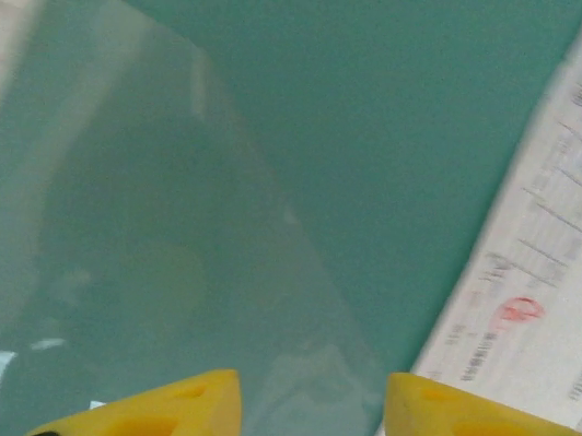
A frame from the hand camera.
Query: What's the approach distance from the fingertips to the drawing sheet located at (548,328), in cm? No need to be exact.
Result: ~8 cm.
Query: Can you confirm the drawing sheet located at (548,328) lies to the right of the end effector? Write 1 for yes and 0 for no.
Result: 1
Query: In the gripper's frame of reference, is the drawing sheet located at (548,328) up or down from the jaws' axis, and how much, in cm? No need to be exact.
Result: 4 cm down.
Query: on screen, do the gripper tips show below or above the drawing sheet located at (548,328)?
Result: Below.
